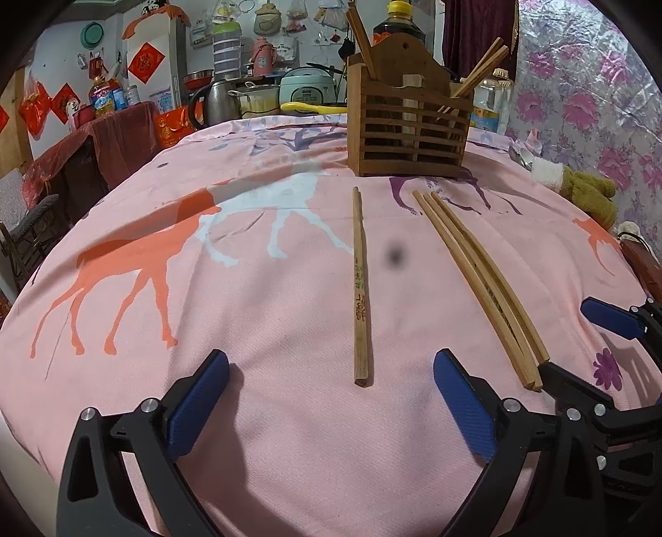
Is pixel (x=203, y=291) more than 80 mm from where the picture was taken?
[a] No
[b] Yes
[b] Yes
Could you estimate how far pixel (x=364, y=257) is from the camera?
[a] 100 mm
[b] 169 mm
[b] 169 mm
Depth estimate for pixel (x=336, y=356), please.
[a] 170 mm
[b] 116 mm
[b] 116 mm
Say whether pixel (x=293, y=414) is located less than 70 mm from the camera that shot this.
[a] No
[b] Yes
[a] No
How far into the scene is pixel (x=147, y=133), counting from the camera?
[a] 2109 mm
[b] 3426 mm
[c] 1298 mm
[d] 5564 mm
[c] 1298 mm
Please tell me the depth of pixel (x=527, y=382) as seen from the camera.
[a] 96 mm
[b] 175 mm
[a] 96 mm
